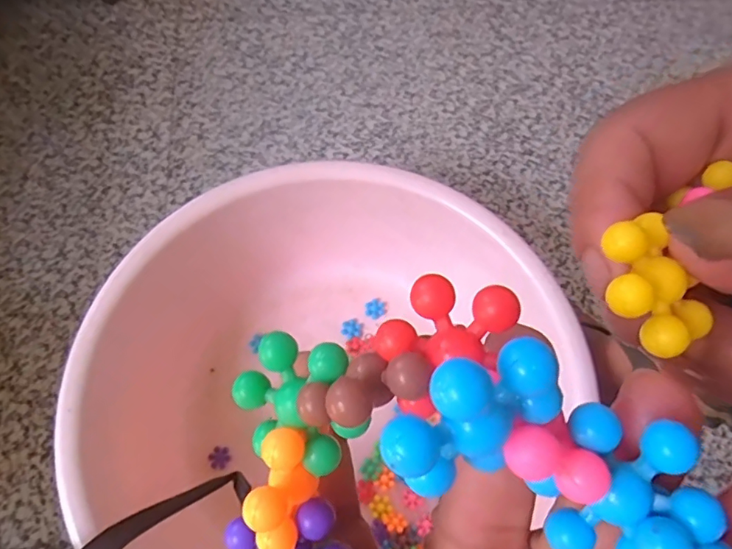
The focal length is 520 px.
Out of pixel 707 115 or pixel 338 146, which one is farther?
pixel 338 146

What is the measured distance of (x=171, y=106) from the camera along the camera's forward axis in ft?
2.748

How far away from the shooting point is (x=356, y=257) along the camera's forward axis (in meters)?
0.676

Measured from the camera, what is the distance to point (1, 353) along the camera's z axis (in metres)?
0.668

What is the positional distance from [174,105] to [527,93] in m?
0.585

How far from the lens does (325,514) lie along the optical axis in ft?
0.322

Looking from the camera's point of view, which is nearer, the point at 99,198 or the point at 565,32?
the point at 99,198

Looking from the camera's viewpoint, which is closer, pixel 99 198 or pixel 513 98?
pixel 99 198

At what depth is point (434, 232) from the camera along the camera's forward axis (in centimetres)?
63.7

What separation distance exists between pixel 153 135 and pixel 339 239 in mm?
380

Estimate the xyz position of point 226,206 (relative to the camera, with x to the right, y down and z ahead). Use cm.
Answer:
(-15.7, -7.7, 58.3)

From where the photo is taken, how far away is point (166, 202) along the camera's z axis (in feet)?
2.501

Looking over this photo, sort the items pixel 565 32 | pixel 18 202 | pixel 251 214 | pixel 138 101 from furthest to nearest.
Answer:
pixel 565 32 > pixel 138 101 > pixel 18 202 > pixel 251 214

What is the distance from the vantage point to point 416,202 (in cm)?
59.6

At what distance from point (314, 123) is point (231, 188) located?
301 millimetres

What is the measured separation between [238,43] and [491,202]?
519mm

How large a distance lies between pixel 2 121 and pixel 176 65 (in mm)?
282

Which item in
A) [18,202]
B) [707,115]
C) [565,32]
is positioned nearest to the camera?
[707,115]

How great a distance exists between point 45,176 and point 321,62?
0.470 meters

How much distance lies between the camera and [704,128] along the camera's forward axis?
0.114 meters

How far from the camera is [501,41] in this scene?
0.928m

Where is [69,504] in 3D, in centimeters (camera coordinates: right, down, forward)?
(-25.3, 19.7, 44.2)

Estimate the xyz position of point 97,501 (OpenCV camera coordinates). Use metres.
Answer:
(-0.232, 0.197, 0.448)
